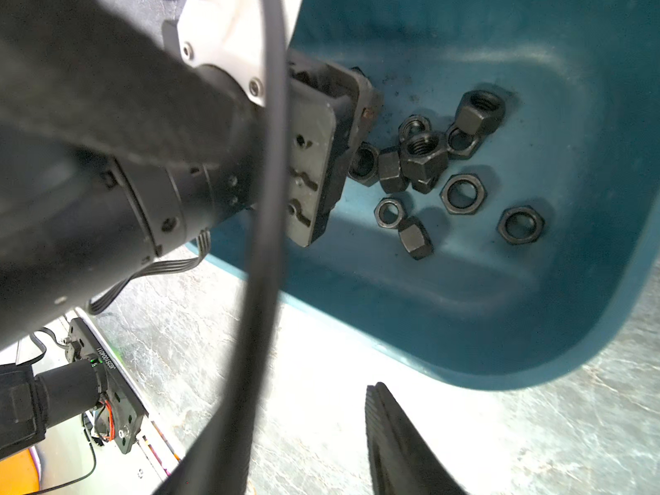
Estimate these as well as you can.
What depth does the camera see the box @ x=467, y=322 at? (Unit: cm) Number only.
16.5
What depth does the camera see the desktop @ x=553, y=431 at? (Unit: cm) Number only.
15.6
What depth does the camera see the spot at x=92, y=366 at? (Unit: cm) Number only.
34.3
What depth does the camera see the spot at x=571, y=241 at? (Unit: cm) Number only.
14.4
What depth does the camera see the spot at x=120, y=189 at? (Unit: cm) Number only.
7.1
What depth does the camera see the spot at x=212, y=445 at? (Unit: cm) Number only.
6.6
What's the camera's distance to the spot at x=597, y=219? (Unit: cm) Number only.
12.9
